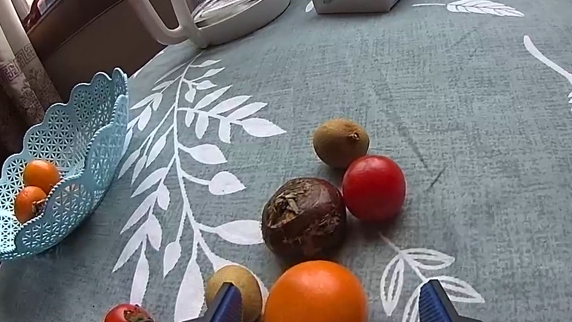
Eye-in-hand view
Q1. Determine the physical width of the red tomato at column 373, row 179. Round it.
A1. Approximately 3 centimeters

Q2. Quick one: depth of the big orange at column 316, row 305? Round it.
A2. Approximately 11 centimeters

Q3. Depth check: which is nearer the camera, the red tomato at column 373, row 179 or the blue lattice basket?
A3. The red tomato

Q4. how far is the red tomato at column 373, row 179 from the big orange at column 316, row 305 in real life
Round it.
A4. Approximately 6 centimeters

